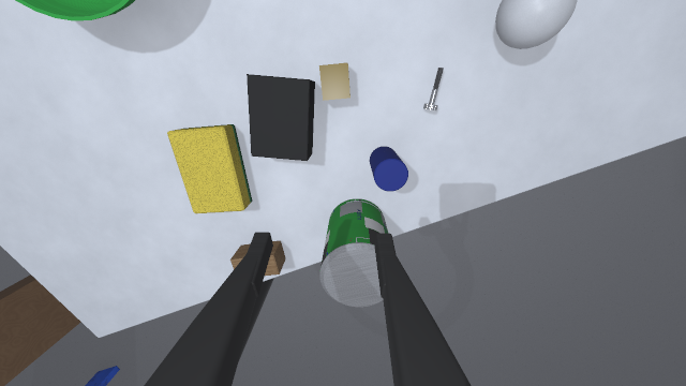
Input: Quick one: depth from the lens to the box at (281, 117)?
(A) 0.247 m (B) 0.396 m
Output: A
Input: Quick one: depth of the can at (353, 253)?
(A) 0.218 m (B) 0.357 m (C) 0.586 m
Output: A
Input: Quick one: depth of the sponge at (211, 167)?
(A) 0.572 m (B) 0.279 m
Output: B
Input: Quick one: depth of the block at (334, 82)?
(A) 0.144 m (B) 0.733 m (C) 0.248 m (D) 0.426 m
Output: C
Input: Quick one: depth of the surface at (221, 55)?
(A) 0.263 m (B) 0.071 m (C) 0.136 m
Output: A
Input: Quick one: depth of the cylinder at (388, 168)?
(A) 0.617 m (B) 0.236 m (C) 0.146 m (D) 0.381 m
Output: B
